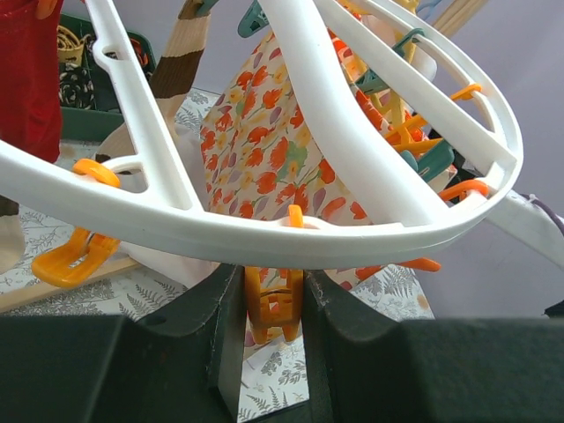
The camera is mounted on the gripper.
Ranking the orange clip at pixel (x=273, y=304) and the spot at (x=338, y=329) by depth, the farther comes out as the orange clip at pixel (x=273, y=304).
Seen from the camera, the spot at (x=548, y=241) lies at a depth of 483 millimeters.
From where the picture was taken, the spot at (x=530, y=48) is about 767 millimeters away.
Checking the spot at (x=144, y=225) against the spot at (x=478, y=152), the farther from the camera turns out to be the spot at (x=478, y=152).
Of the spot at (x=376, y=142) and the spot at (x=327, y=404), the one nearer the lens is the spot at (x=327, y=404).
A straight line from the orange clip at pixel (x=273, y=304) to the spot at (x=327, y=404) would be 55 millimeters long.
The distance of the spot at (x=376, y=142) from the spot at (x=548, y=241) is about 496 millimeters.
